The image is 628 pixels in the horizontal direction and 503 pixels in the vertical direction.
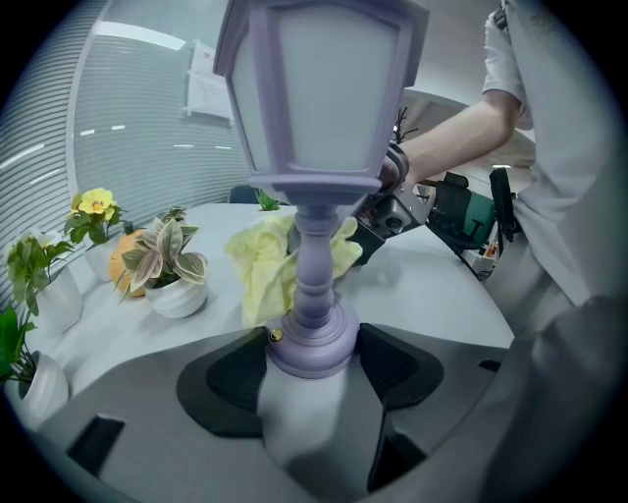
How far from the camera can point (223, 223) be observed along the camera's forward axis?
363 mm

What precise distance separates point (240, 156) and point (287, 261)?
3.664 ft

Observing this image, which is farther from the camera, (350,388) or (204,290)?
(204,290)

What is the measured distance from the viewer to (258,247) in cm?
9.3

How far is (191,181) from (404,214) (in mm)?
911

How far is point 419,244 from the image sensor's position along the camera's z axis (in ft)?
0.904

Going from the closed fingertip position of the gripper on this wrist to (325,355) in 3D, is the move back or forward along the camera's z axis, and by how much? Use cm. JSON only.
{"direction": "back", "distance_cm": 3.2}

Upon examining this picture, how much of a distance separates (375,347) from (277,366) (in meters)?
0.069

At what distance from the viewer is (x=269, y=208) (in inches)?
11.29

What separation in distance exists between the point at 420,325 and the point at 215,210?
669mm

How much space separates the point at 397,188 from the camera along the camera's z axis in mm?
127

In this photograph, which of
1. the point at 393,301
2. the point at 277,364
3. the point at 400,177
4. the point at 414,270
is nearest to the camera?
the point at 277,364

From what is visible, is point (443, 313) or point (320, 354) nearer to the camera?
point (320, 354)

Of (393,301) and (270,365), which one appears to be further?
(393,301)

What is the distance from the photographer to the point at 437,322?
0.115 metres

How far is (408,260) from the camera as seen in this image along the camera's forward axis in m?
0.217

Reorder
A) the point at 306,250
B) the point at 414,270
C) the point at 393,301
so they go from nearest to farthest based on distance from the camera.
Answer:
the point at 306,250 < the point at 393,301 < the point at 414,270

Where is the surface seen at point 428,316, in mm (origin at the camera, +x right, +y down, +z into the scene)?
(120, 66, 123)

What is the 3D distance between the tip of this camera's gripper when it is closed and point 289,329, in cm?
2.9

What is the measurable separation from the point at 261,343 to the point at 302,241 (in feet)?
0.228

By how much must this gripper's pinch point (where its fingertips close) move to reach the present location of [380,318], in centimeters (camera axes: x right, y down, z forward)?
(5.6, 0.9, 1.6)

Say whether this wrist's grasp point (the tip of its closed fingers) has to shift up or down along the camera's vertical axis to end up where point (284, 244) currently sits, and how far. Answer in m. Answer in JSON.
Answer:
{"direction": "up", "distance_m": 0.060}

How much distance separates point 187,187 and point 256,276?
83.7 cm

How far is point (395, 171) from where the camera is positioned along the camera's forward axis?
0.124 m

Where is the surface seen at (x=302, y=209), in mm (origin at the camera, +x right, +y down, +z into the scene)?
(-4, -16, 54)

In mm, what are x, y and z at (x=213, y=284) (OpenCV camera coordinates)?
(-121, 38, 159)

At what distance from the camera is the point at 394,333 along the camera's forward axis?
6.5 cm
